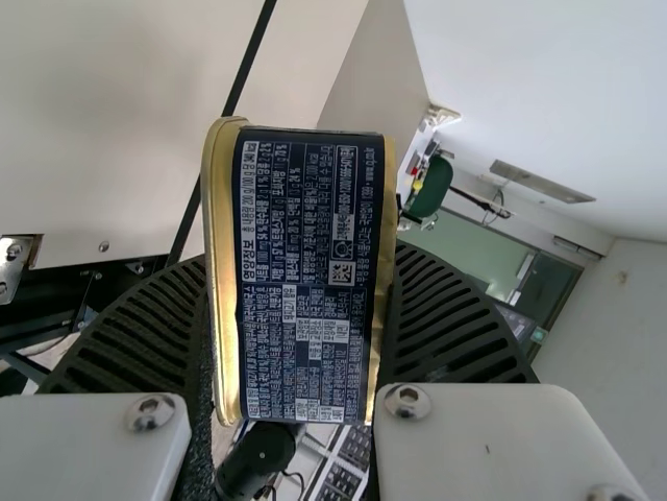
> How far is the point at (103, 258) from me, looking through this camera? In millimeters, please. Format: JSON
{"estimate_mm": 502}
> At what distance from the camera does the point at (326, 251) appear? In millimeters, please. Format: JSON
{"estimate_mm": 105}
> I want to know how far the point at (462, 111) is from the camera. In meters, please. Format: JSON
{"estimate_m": 1.656}
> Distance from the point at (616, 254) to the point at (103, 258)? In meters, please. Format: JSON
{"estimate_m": 3.861}
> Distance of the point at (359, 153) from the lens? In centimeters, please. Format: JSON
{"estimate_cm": 10.0}
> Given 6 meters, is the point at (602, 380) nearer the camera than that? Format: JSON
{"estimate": true}
